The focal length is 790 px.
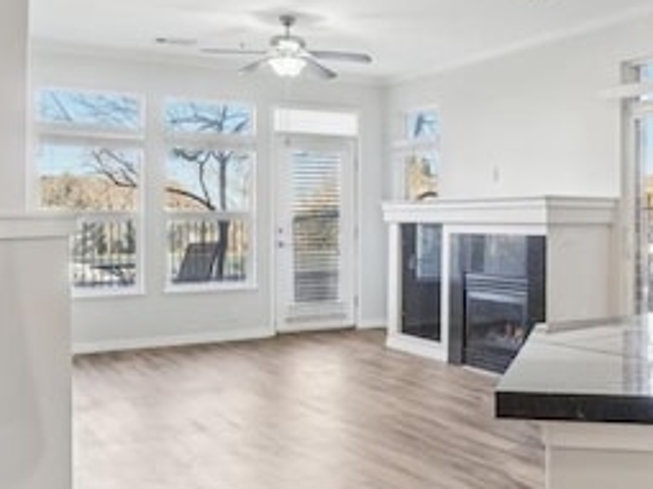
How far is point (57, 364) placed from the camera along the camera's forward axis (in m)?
2.86

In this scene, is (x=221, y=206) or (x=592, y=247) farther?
(x=221, y=206)

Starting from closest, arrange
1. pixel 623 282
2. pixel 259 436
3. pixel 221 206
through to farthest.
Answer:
pixel 259 436
pixel 623 282
pixel 221 206

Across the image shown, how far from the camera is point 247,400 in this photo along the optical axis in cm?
587

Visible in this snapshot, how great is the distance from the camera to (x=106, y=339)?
8.16 meters

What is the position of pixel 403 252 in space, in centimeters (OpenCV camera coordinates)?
(80, 7, 798)

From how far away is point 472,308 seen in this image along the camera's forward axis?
6.96m

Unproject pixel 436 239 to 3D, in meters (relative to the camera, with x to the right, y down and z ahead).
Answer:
(1.10, -0.05, 7.66)

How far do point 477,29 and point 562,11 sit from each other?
0.89m

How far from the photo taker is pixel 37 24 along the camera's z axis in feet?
23.2

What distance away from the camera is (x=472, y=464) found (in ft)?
13.6

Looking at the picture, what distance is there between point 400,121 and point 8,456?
7197 mm

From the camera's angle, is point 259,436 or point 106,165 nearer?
point 259,436

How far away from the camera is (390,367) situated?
6958 millimetres

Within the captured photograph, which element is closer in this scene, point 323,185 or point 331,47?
point 331,47

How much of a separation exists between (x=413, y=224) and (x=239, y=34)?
2.44 meters

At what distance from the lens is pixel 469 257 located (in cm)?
701

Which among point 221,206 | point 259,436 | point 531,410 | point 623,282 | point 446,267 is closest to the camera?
point 531,410

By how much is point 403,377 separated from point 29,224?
4.24 metres

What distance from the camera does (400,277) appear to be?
8.01 meters

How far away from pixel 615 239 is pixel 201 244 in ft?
14.3

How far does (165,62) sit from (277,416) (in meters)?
4.32

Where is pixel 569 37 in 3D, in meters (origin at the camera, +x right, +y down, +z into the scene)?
(2.12, -1.81, 6.57)
